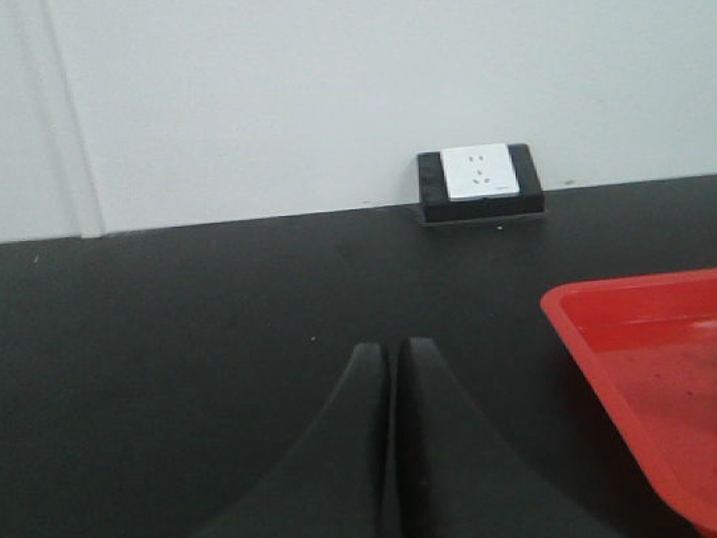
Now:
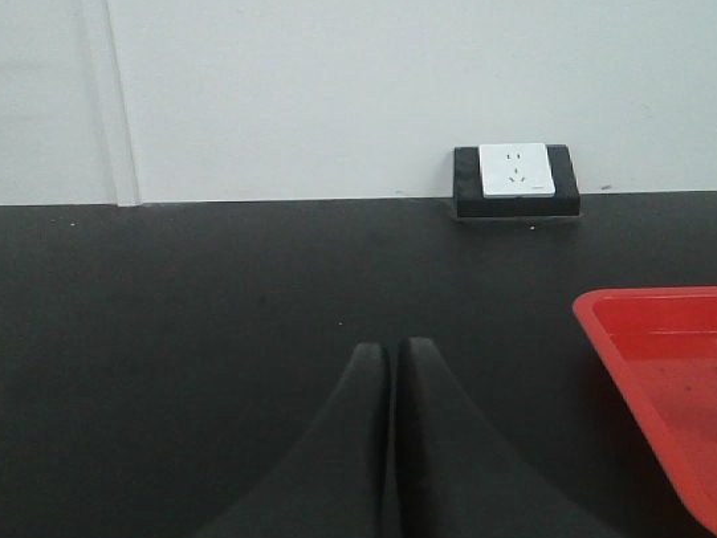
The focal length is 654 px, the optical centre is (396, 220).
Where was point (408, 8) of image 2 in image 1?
[361, 19]
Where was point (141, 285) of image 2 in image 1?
[108, 316]
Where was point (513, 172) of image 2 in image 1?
[477, 174]
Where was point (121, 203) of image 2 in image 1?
[85, 234]
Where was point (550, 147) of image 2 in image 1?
[511, 147]
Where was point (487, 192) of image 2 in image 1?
[453, 196]
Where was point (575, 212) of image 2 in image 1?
[540, 209]
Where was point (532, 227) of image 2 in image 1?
[499, 227]
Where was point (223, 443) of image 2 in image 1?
[199, 471]
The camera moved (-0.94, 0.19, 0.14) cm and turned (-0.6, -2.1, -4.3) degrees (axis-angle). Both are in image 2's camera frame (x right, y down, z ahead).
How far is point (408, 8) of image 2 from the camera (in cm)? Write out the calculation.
In image 1: (361, 19)
Lens distortion: small
Corrected for the turn = (361, 19) rotated by (0.6, 2.1, 4.3) degrees = (400, 10)
Shift in x = 400 - 408 = -8 px, too small to triangulate
Depth by eye: about 79.7 cm
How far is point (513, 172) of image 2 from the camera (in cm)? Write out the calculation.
In image 1: (477, 174)
Lens distortion: small
Corrected for the turn = (477, 174) rotated by (0.6, 2.1, 4.3) degrees = (505, 174)
Shift in x = 505 - 513 = -8 px, too small to triangulate
Depth by eye: about 80.3 cm
